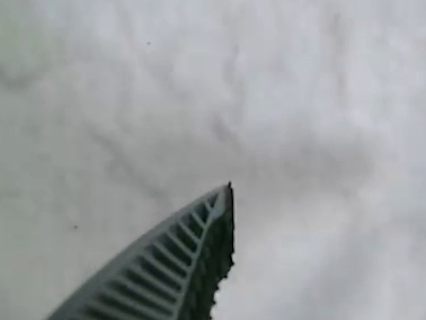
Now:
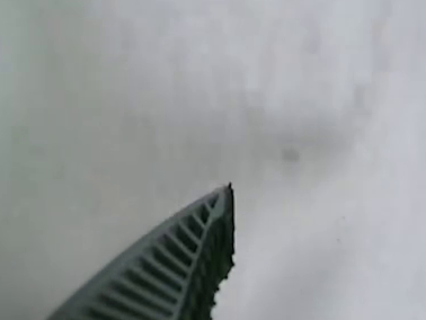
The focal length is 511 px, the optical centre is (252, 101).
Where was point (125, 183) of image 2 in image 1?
[0, 245]
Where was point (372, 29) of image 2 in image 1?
[232, 48]
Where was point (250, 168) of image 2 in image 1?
[129, 212]
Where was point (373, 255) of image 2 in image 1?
[268, 284]
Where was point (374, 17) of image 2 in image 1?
[232, 35]
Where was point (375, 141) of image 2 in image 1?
[254, 165]
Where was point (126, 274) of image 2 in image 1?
on the gripper
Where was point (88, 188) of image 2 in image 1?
out of view
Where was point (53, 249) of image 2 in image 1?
out of view
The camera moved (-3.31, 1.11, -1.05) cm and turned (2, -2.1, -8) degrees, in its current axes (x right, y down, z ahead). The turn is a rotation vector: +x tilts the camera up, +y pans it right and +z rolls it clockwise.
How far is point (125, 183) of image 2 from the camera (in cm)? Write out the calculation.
Match in image 1: (0, 245)
Lens distortion: small
Without the rotation = (0, 245) rotated by (-2, 2.1, 8) degrees = (2, 227)
Shift in x = 2 − 125 = -123 px
Pixels from centre = 2 − 252 = -250 px
Depth = (focal length × move right − pixels from centre × move ahead) / shift = (511 × (-3.31) − (-250) × (-1.05)) / (-123) = (-1691.41 − 262.5) / (-123) = -1953.91 / (-123) = 15.9 cm
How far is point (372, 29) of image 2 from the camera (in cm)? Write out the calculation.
Match in image 1: (232, 48)
Lens distortion: small
Without the rotation = (232, 48) rotated by (-2, 2.1, 8) degrees = (257, 65)
Shift in x = 257 − 372 = -115 px
Pixels from centre = 257 − 252 = 5 px
Depth = (focal length × move right − pixels from centre × move ahead) / shift = (511 × (-3.31) − 5 × (-1.05)) / (-115) = (-1691.41 − (-5.25)) / (-115) = -1686.16 / (-115) = 14.7 cm
